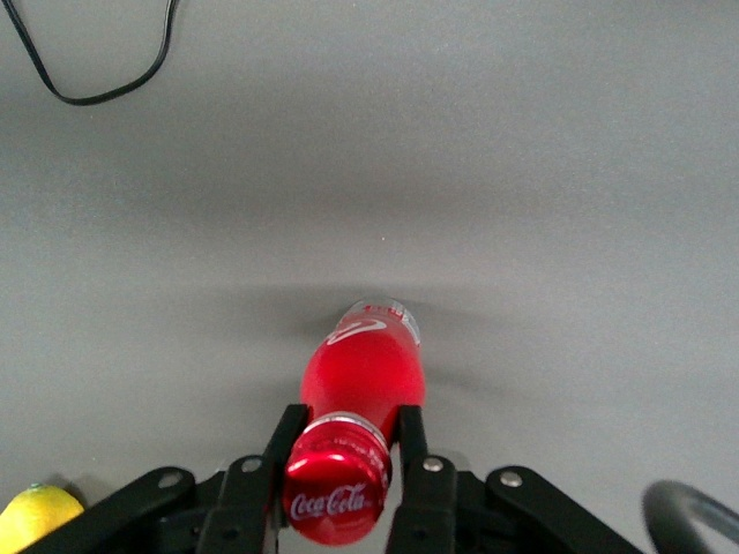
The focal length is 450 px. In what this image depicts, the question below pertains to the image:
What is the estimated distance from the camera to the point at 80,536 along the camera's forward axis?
85 mm

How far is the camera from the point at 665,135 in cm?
26.8

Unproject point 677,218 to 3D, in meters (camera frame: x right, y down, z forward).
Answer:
(0.186, -0.036, 0.272)

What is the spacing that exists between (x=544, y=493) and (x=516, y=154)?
223 millimetres

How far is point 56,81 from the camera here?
289 millimetres

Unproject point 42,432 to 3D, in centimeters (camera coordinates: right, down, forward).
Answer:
(-23.6, 11.0, 31.3)

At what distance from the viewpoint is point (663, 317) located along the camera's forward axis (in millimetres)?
278

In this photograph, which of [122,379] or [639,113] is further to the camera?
[122,379]

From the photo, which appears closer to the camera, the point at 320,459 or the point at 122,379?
the point at 320,459

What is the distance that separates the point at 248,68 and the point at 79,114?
4.66 inches

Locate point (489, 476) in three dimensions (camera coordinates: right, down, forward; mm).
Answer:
(27, 47, 106)

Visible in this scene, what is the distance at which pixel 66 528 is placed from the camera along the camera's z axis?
8.7 cm

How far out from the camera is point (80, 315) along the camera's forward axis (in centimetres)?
30.3

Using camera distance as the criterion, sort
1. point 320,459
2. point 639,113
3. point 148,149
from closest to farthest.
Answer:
point 320,459, point 639,113, point 148,149

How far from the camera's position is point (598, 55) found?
0.874 ft

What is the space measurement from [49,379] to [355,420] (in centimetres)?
28.9

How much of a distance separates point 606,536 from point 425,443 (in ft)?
0.166

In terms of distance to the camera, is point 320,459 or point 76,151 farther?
point 76,151

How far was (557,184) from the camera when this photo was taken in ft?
0.901

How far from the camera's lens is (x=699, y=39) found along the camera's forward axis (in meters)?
0.262

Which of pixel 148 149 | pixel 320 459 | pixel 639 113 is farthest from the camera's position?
pixel 148 149

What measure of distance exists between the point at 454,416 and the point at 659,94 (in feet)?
0.776

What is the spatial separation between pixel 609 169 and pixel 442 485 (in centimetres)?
24.3
